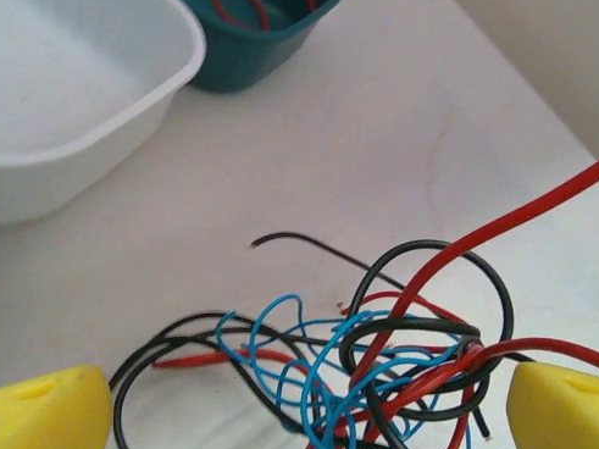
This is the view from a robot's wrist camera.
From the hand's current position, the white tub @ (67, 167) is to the left.
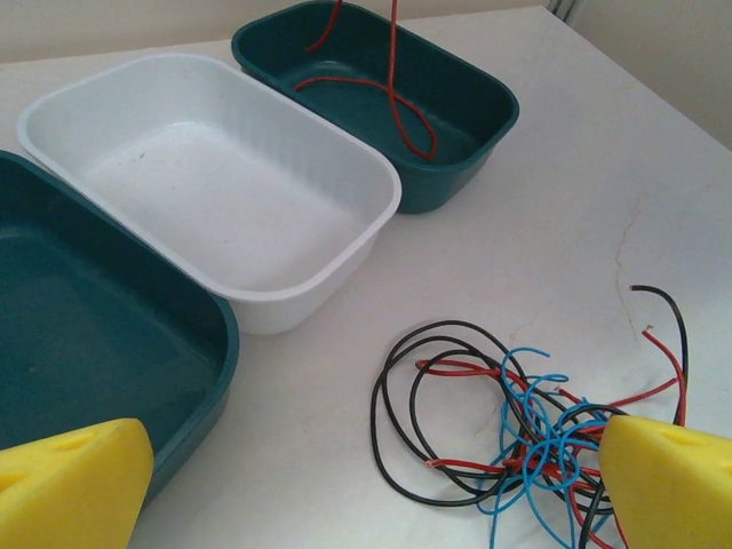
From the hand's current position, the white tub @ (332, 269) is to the left.
